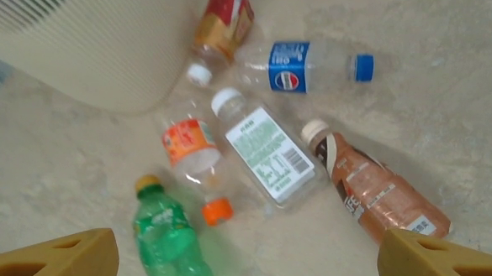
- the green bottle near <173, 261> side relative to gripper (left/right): Left
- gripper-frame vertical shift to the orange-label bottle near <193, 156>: 0.119 m down
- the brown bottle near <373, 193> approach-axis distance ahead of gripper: 0.163 m
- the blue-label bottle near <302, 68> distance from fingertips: 0.293 m
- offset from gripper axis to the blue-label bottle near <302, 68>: 0.058 m to the right / 0.036 m down
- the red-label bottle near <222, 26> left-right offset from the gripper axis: 0.034 m to the left
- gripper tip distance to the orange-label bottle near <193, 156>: 0.270 m
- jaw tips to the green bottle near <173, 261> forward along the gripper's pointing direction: 0.157 m
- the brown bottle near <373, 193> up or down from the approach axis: Down
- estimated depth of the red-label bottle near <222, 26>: 0.422 m
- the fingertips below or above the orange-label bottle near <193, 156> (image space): Below
